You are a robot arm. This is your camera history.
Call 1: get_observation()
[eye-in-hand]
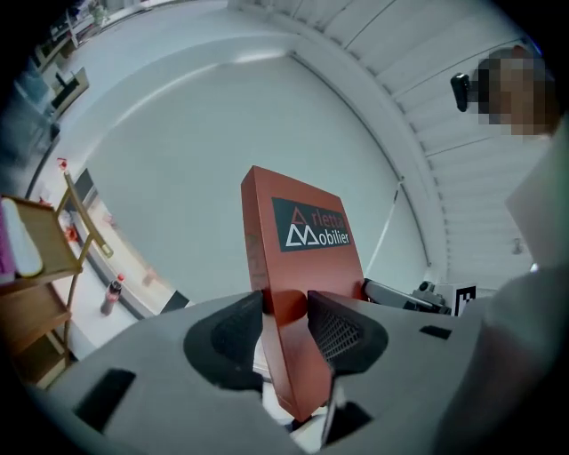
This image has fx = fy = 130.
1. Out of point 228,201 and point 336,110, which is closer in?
Point 228,201, by the look of it.
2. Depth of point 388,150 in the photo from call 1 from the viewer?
1.041 m.
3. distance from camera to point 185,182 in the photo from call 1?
Estimated at 0.457 m.
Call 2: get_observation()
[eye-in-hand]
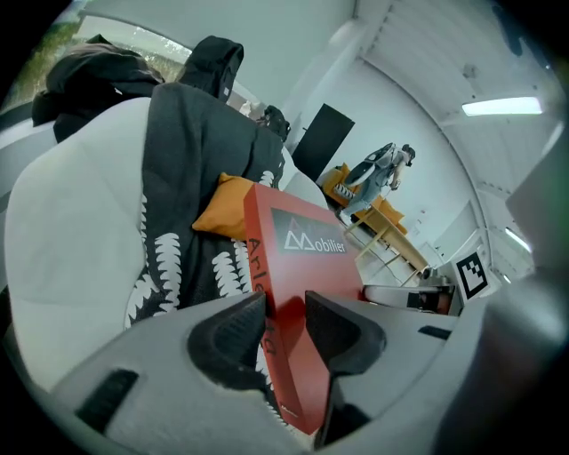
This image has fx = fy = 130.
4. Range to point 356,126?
Estimated at 1.839 m.
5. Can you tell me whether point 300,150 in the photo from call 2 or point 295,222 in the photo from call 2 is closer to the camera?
Point 295,222 in the photo from call 2 is in front.
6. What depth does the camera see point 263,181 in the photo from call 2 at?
0.447 m or so.
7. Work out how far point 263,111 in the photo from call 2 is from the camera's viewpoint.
Somewhere near 1.037 m.
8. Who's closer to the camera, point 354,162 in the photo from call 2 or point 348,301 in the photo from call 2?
Looks like point 348,301 in the photo from call 2.
